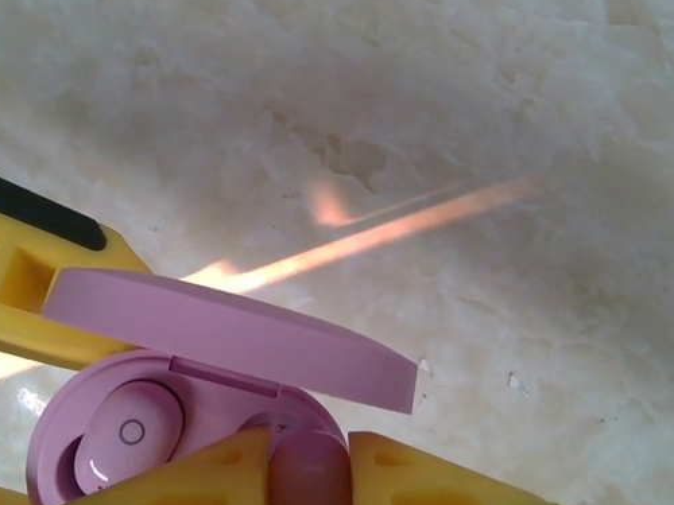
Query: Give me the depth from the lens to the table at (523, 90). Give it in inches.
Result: That's 13.1 inches.
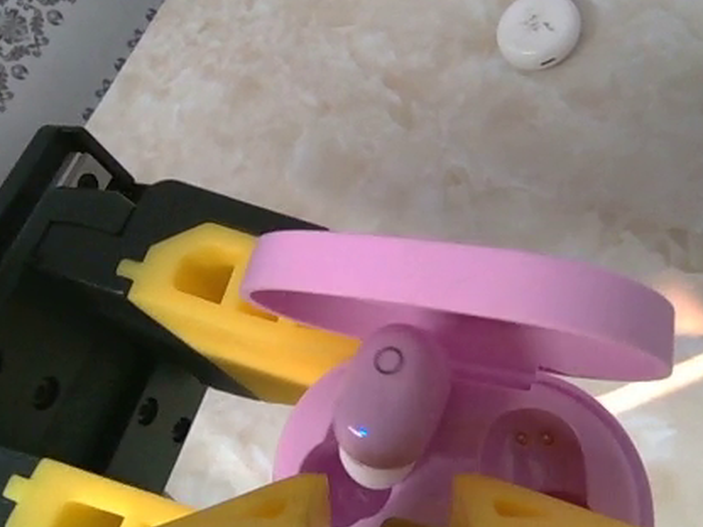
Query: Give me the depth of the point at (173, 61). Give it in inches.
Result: That's 22.8 inches.
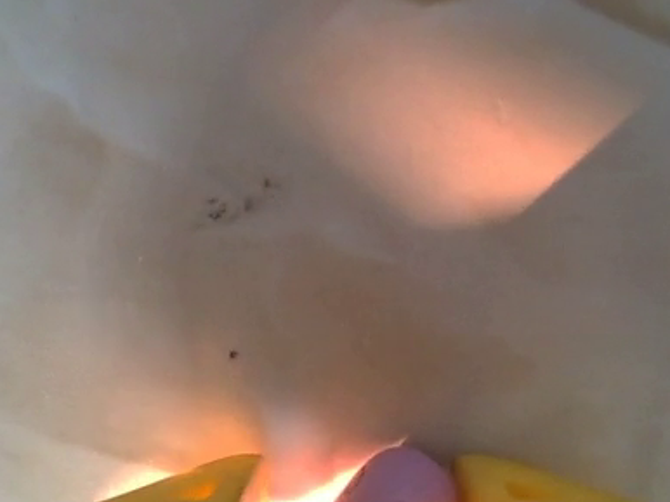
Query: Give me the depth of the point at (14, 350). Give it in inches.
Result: That's 3.8 inches.
